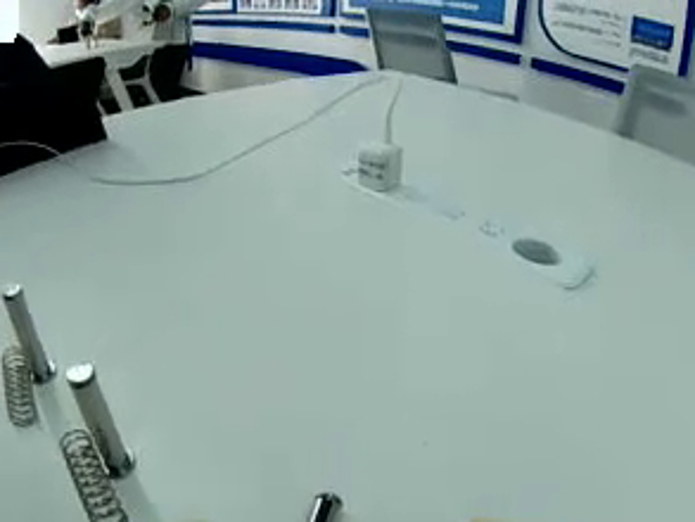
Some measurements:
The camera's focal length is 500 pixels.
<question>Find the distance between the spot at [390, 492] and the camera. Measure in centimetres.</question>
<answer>19.3 centimetres.</answer>
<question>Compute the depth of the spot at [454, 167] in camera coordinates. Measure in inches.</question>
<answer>21.7 inches.</answer>
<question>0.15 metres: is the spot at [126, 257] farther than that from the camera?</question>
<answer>Yes.</answer>
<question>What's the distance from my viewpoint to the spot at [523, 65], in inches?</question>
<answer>79.3 inches.</answer>
